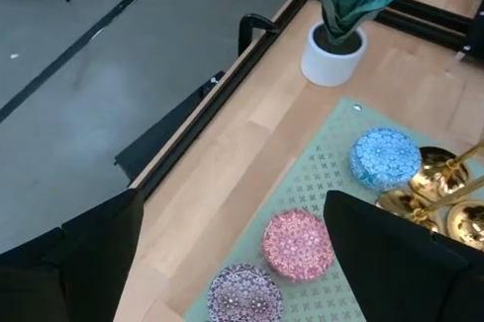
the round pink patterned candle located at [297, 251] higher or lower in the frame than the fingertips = lower
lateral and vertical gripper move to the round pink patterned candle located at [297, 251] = 7 centimeters to the right; 13 centimeters down
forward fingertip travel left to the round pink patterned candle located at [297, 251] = 14 centimeters
